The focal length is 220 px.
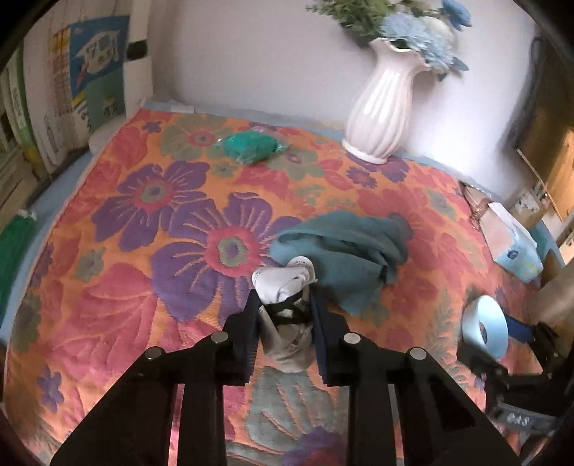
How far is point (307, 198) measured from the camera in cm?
19.7

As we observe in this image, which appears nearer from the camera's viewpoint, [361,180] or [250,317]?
[250,317]

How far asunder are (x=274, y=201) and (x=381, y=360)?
5.85 inches

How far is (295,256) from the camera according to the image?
135 mm

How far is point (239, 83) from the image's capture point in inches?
11.44

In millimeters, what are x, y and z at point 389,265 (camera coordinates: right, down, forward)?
(78, 19, 152)

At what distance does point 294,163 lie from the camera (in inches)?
9.05

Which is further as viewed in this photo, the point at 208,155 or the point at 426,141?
the point at 426,141

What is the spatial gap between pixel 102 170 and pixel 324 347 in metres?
0.251

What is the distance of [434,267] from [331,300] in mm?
123

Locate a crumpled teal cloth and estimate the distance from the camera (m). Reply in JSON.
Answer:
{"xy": [352, 247], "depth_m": 0.146}

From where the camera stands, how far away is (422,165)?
0.319 meters

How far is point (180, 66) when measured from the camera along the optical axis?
0.251 metres

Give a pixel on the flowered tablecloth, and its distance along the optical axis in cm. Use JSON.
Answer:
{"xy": [118, 294], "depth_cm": 10.7}

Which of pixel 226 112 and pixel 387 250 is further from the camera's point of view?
pixel 226 112

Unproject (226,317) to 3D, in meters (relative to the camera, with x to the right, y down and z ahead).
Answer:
(-0.033, 0.044, 0.118)

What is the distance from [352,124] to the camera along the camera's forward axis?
249 millimetres

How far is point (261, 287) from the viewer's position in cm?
10.9

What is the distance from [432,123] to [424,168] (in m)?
0.127
